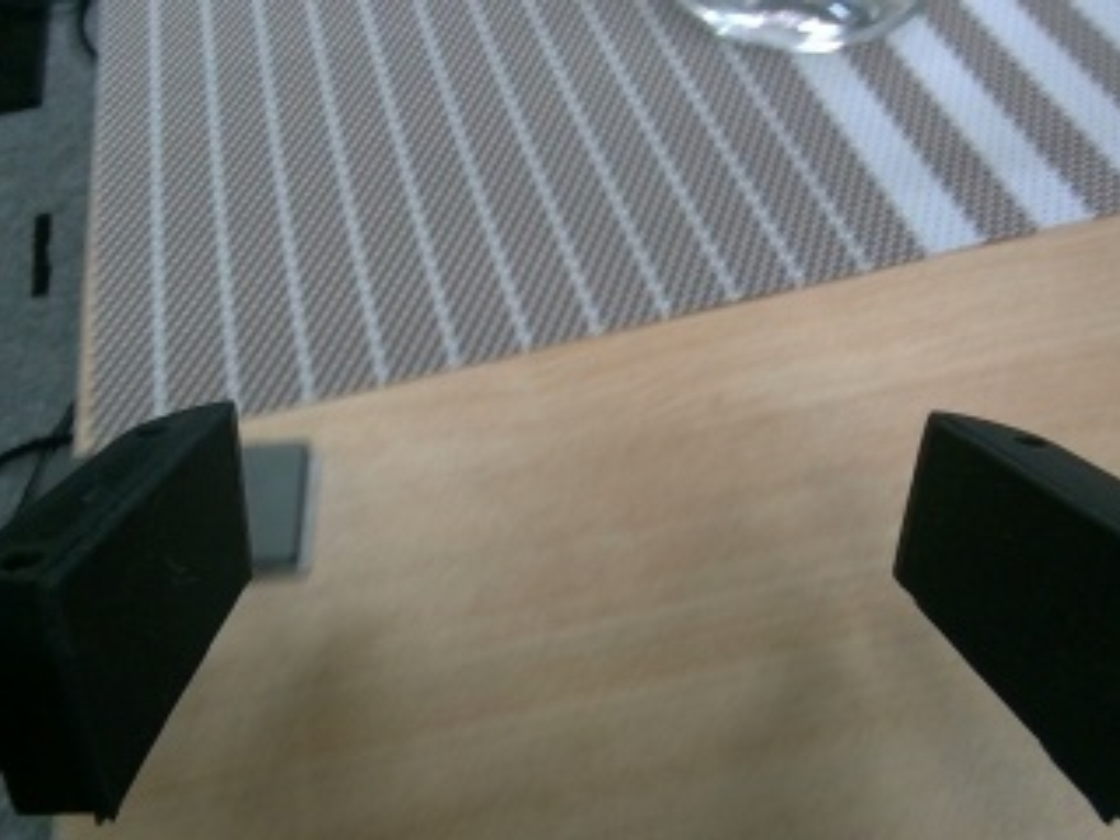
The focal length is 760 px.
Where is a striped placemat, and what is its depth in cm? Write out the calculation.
Pixel: (425, 187)
Edges: (92, 220), (1086, 220)
Apparent span = 1086 - 92 = 994 px
True span ≈ 19.4 cm
Depth = focal length * true span / apparent span = 760 * 19.4 / 994 = 14.8 cm
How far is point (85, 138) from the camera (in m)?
1.055
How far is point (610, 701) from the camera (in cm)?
10.5
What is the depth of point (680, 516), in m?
0.117
